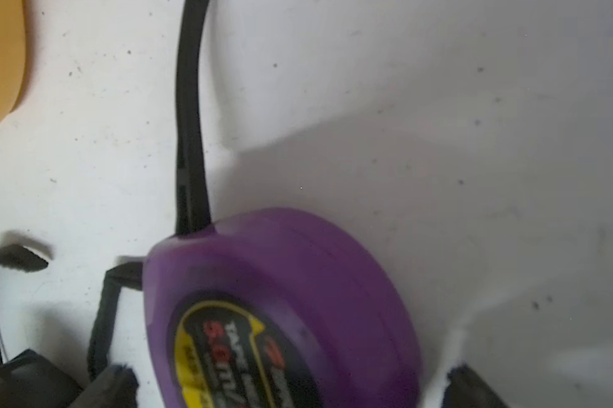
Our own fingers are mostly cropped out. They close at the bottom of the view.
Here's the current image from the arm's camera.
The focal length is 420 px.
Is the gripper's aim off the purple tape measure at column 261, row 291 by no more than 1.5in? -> yep
